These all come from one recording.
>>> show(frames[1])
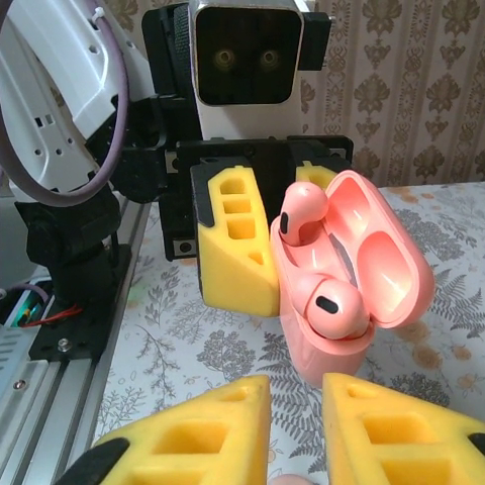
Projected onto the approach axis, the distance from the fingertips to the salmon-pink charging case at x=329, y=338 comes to 1.9 cm.
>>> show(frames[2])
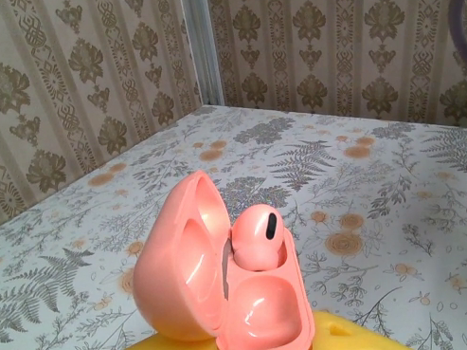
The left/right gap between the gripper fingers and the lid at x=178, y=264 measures 1.6 cm left.
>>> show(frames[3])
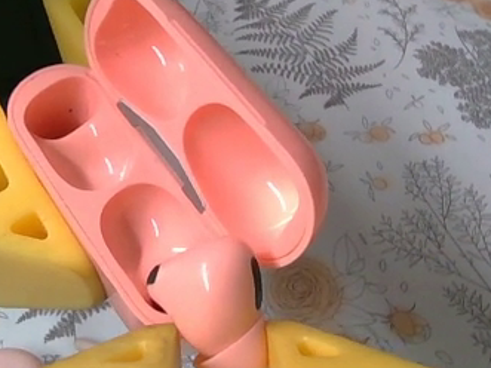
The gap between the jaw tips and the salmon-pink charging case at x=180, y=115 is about 4.0 cm.
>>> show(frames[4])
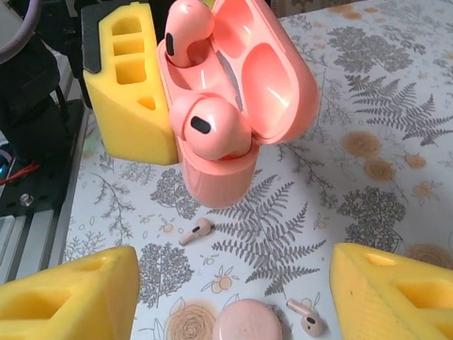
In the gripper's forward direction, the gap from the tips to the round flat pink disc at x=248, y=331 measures 10.6 cm.
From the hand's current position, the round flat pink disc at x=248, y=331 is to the right.
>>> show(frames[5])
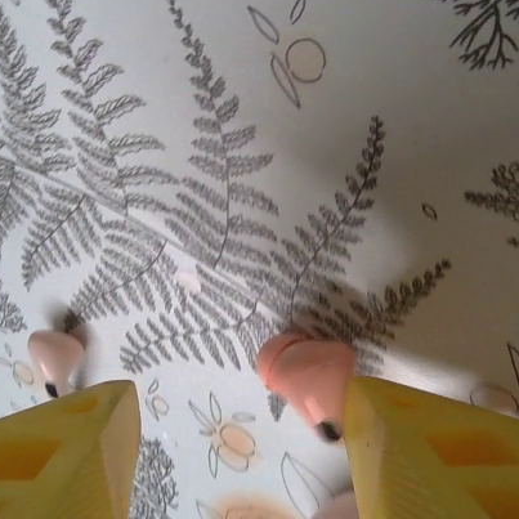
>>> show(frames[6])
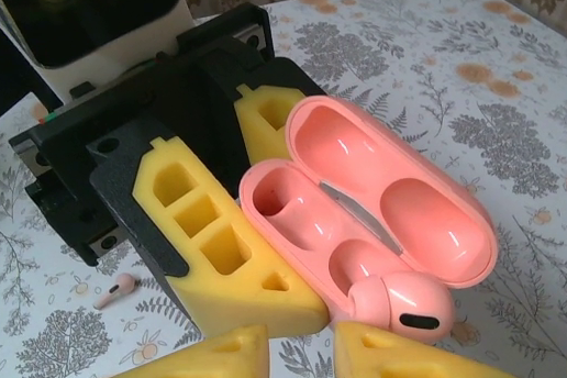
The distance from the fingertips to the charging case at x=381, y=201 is 3.7 cm.
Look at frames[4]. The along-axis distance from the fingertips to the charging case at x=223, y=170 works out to 1.1 cm.
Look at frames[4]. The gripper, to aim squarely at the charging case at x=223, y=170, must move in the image up.
